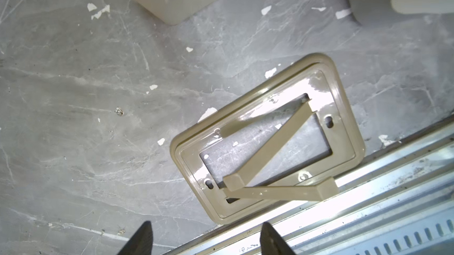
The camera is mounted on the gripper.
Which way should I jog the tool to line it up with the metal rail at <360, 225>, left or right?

Right.

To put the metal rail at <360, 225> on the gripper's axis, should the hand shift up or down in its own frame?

Down.

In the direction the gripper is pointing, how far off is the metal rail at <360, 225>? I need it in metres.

0.079 m.

